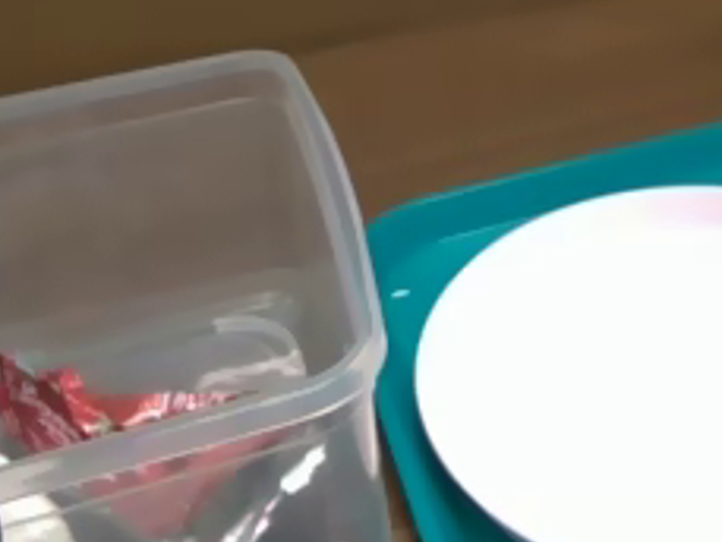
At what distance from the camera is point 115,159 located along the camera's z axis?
0.364 metres

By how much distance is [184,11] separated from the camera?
1.927 ft

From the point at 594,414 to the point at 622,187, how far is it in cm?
13.7

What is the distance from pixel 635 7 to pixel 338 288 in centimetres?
42.2

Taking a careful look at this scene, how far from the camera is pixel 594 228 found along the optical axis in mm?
389

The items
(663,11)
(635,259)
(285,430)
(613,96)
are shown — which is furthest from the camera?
(663,11)

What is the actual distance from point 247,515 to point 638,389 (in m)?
0.136

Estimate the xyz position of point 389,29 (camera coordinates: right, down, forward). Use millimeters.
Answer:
(18, -147, 617)

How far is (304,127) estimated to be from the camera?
31.0 cm

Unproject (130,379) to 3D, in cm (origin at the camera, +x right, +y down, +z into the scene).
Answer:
(-8.1, 3.8, 38.6)

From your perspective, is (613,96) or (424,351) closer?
(424,351)

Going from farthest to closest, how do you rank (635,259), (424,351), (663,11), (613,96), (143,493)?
(663,11) > (613,96) > (635,259) > (424,351) > (143,493)

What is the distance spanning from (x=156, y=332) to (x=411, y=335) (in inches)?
3.81

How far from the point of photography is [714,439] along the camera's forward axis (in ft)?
1.034

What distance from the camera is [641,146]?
1.428ft

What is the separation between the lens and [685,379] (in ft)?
1.103

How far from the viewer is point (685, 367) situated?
341mm

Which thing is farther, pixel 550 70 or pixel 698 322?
pixel 550 70

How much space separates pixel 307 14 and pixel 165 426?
16.90 inches

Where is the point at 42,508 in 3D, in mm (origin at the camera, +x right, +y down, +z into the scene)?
(-63, 47, 220)

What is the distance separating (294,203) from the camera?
14.31 inches

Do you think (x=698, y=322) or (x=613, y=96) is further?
(x=613, y=96)

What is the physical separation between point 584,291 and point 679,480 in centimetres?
9.0
